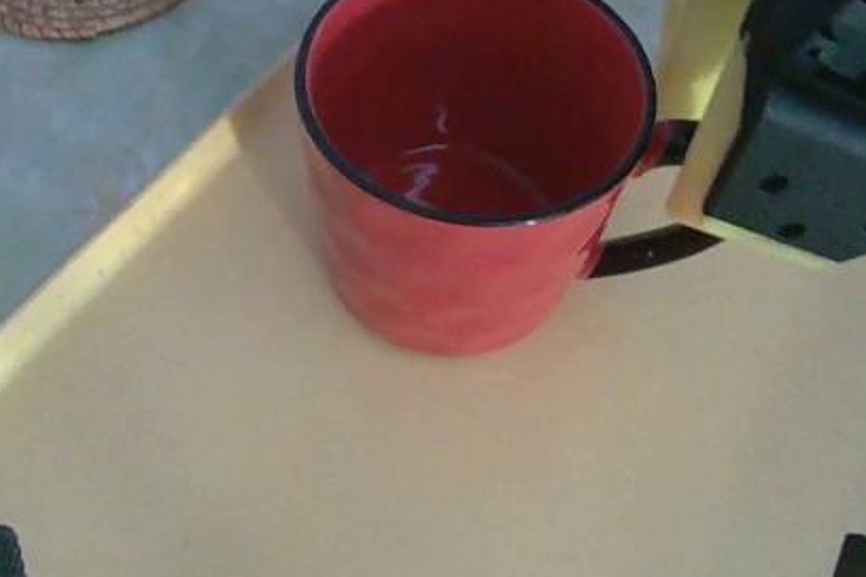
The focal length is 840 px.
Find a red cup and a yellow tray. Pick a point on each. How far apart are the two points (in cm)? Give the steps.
Red cup: pixel (478, 92), depth ≈ 26.5 cm
Yellow tray: pixel (325, 548), depth ≈ 22.8 cm
Difference in the image plane ≈ 14.0 cm
Depth difference = 26.5 − 22.8 = 3.7 cm
Total distance = √(difference in the image plane² + depth difference²) = √(14.0² + 3.7²) = 14.5 cm
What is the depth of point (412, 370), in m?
0.256
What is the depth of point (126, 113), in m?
0.303
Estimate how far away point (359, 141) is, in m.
0.263
